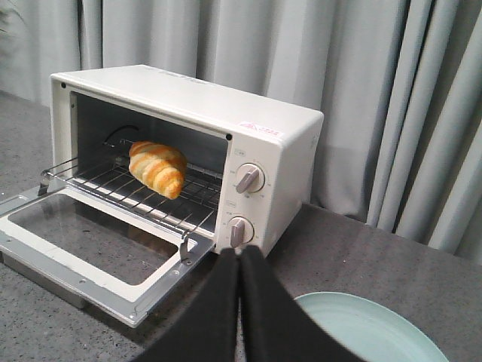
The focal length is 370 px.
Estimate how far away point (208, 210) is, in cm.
59.2
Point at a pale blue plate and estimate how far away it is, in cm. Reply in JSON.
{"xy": [372, 331], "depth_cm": 45.3}
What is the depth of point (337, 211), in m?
0.769
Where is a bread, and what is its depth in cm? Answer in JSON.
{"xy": [158, 165], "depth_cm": 52.9}
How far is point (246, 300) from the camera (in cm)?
8.7
